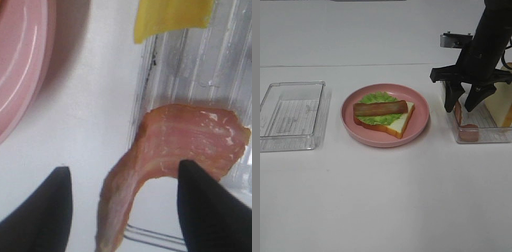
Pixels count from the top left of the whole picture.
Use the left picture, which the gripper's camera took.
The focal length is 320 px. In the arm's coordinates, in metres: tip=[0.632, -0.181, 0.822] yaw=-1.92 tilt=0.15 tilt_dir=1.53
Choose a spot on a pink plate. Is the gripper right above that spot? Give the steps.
Pink plate: at (11, 89)
Going straight down, the gripper lands at: (119, 186)
Offset right in the picture ≈ -0.073 m
Offset up in the picture ≈ 0.007 m
Picture right, in the arm's axes = (cos(yaw), sin(yaw)) = (cos(-1.92), sin(-1.92)) = (-0.342, -0.940)
Picture up, in the arm's axes = (-sin(yaw), cos(yaw)) = (0.940, -0.342)
Move = offset right × picture right + offset up × picture up = -0.073 × (-0.342, -0.940) + 0.007 × (0.940, -0.342) = (0.032, 0.066) m
Goal = tip + move = (0.632, -0.181) + (0.032, 0.066) = (0.664, -0.115) m
Length of the move = √(0.032² + 0.066²) = 0.073 m
Lined up (within 0.02 m)? 0.073 ≥ 0.02, so no
